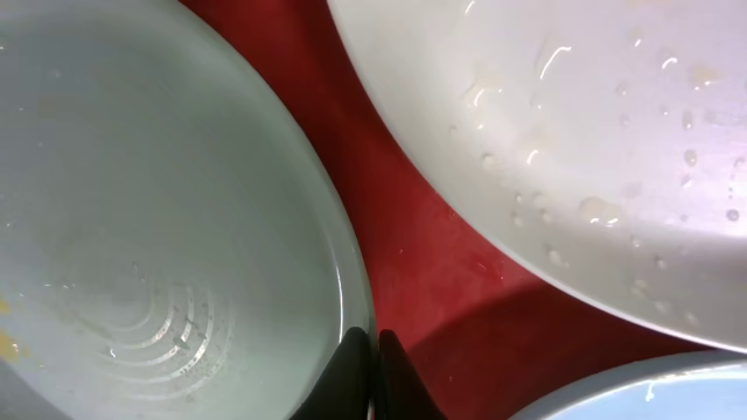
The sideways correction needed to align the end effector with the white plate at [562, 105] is 4.2 centimeters to the right.
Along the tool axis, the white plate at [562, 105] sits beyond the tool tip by 1.3 centimeters.
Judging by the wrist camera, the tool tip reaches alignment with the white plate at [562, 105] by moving up.
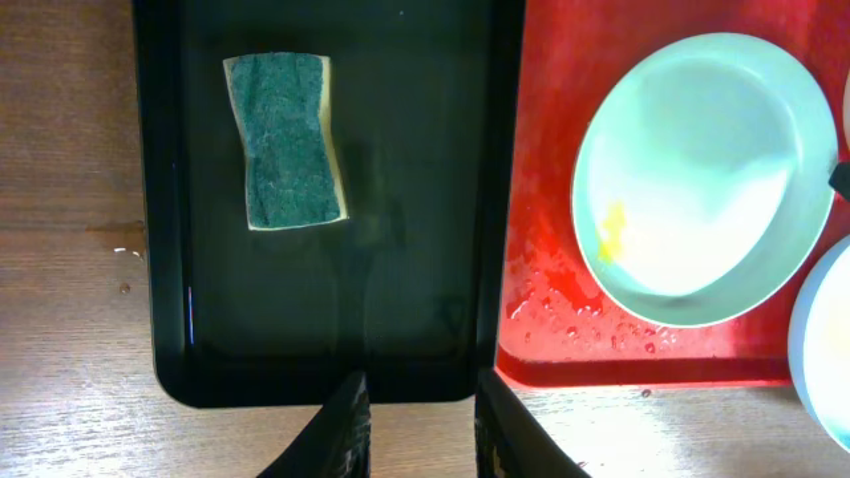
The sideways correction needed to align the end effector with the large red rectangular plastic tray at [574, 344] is 10.5 centimeters to the right.
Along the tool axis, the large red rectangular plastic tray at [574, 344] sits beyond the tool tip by 16.9 centimeters.
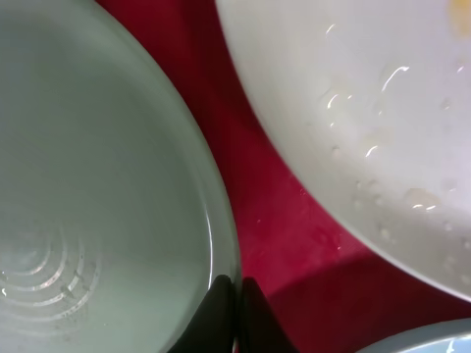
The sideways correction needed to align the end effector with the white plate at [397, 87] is 4.3 centimeters to the right.
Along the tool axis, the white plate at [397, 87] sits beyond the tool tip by 1.5 centimeters.
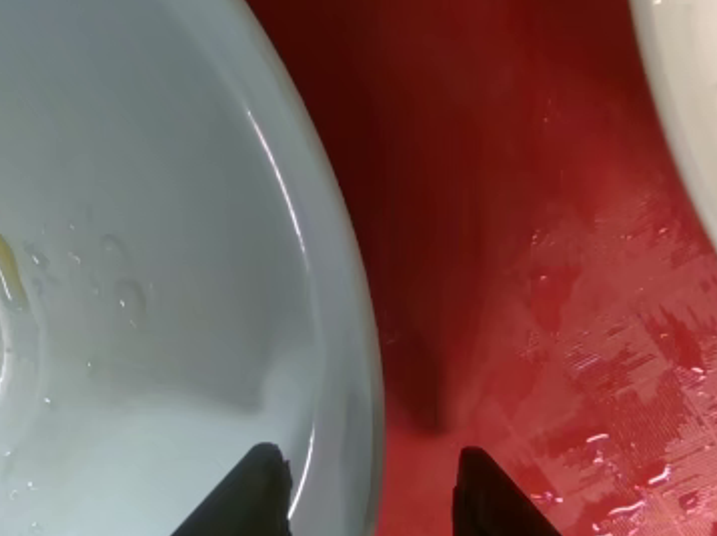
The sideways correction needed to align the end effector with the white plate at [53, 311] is 5.5 centimeters to the left.
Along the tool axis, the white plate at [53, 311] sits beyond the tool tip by 2.6 centimeters.
